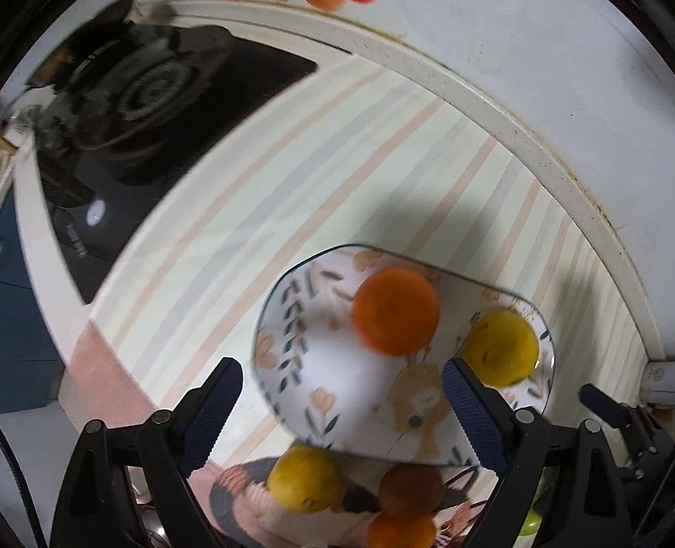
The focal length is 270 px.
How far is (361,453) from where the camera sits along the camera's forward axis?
0.175 metres

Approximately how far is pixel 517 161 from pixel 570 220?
109mm

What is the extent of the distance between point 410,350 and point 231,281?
0.512 ft

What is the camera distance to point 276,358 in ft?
0.641

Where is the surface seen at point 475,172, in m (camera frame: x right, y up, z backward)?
(0.151, 0.113, -0.258)

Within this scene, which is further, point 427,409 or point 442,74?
point 442,74

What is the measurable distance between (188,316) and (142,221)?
0.118 meters

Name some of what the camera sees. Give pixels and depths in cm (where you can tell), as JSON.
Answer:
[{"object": "cat-pattern knitted cloth", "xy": [268, 510], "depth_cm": 18.2}, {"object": "yellow lemon", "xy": [501, 348], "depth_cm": 16.4}, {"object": "black gas stove", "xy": [130, 111]}]

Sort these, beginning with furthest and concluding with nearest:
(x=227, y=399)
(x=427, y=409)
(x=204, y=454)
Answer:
1. (x=427, y=409)
2. (x=227, y=399)
3. (x=204, y=454)

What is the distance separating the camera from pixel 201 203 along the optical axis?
235 mm

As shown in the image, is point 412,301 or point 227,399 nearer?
point 227,399

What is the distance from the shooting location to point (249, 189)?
9.44 inches

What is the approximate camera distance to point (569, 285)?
0.791 ft

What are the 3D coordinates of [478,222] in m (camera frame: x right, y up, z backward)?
(0.143, 0.054, -0.246)

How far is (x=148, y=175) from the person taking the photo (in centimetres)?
23.6

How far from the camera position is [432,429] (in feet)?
0.647

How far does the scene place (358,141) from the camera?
0.839ft

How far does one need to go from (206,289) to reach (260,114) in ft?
0.645
